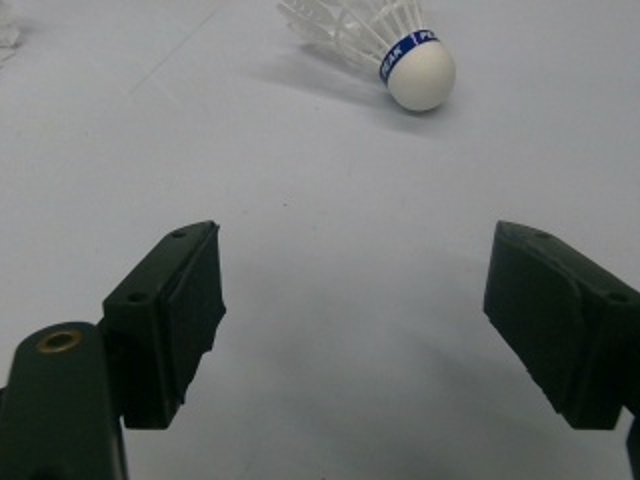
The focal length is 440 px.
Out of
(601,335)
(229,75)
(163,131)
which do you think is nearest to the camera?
(601,335)

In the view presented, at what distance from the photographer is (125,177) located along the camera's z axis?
168mm

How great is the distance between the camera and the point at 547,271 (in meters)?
0.077

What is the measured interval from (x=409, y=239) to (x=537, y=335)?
6.4 cm

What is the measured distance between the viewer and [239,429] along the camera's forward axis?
0.111 meters

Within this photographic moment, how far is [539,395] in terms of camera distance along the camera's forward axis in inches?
4.34

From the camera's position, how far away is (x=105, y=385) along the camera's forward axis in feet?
0.181

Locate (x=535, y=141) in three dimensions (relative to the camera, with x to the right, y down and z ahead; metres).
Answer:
(0.080, -0.037, 0.162)

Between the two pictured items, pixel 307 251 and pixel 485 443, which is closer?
pixel 485 443

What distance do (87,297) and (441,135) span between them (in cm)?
13.8

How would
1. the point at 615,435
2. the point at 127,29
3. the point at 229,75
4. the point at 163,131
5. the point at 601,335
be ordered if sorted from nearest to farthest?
the point at 601,335
the point at 615,435
the point at 163,131
the point at 229,75
the point at 127,29

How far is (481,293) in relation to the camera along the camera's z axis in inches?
5.03

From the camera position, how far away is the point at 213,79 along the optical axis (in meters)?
0.201

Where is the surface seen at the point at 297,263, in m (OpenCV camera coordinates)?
(-0.007, 0.007, 0.139)

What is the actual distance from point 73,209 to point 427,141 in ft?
0.445

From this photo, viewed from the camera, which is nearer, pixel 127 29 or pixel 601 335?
pixel 601 335

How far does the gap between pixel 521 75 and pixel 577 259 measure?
0.136 meters

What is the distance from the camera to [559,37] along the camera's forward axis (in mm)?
200

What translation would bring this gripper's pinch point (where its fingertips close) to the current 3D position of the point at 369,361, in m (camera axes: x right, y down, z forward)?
(0.005, 0.027, 0.006)

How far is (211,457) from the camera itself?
0.108 metres

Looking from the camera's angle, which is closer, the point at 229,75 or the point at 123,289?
the point at 123,289

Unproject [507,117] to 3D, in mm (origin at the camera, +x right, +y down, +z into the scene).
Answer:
(74, -49, 171)

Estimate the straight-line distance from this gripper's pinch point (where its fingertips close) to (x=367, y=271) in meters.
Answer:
0.024

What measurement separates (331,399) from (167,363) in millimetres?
58

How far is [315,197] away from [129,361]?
3.88 inches

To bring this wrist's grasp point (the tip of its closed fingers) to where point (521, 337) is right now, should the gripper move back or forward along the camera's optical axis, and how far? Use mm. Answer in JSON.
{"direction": "back", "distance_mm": 27}

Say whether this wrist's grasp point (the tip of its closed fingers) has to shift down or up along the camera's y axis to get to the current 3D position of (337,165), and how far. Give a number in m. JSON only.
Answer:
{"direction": "up", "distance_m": 0.035}
